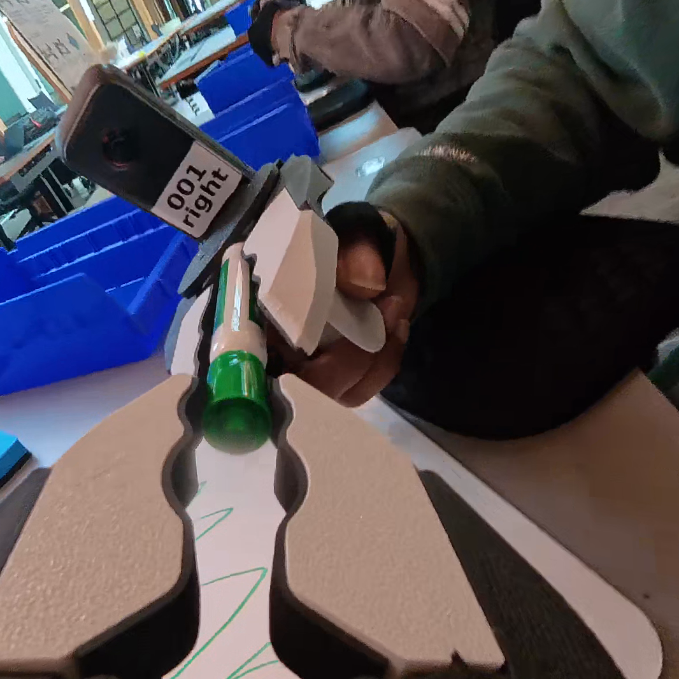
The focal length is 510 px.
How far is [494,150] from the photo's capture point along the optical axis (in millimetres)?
339

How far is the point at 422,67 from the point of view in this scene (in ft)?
3.038

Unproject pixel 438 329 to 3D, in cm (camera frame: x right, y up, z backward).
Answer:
(5.4, 0.2, -33.2)

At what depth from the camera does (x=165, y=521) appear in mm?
75

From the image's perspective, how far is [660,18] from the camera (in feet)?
1.036

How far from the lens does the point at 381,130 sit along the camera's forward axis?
0.835 metres

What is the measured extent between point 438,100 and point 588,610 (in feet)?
3.008

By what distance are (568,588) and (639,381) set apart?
11.7cm

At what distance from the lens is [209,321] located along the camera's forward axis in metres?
0.194

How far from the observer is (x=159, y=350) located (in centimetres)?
47.6

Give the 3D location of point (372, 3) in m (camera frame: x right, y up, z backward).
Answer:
(0.033, 0.524, -0.942)

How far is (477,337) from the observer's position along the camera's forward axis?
312mm
